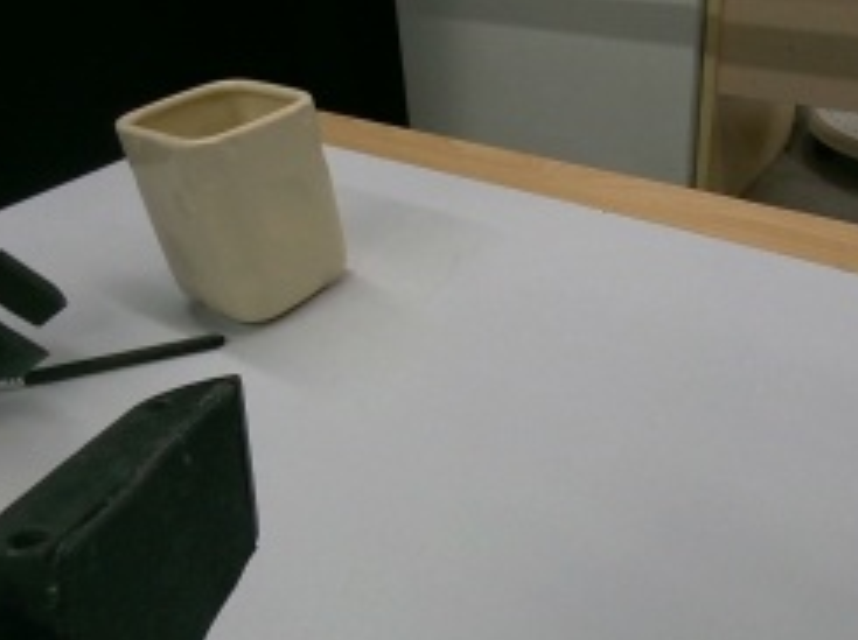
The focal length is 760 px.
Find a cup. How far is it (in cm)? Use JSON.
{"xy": [232, 204], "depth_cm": 37.0}
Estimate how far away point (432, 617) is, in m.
0.264
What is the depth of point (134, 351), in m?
0.399
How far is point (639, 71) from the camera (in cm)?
152.1
